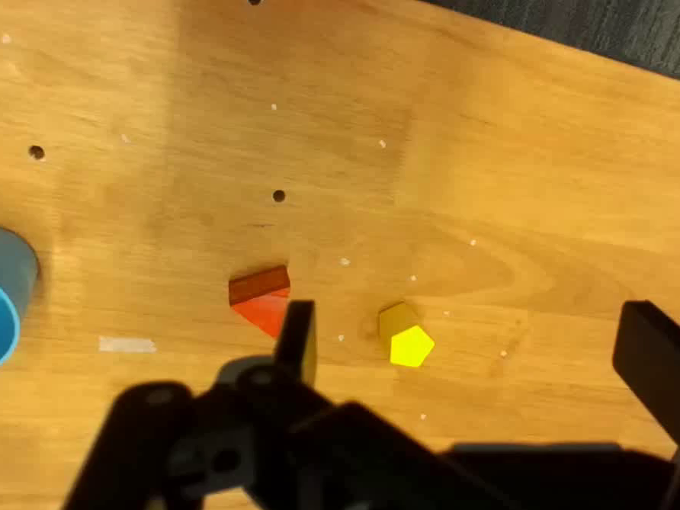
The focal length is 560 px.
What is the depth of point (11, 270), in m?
0.353
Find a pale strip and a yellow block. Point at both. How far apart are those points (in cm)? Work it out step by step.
Pale strip: at (126, 344), depth: about 45.3 cm
Yellow block: at (405, 336), depth: about 47.5 cm
Offset in the image plane: about 22.7 cm
Depth offset = 47.5 - 45.3 = 2.2 cm
Distance = sqrt(offset in the image plane^2 + depth offset^2) = sqrt(22.7^2 + 2.2^2) = 22.8 cm
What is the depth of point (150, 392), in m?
0.104
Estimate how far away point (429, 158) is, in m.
0.442
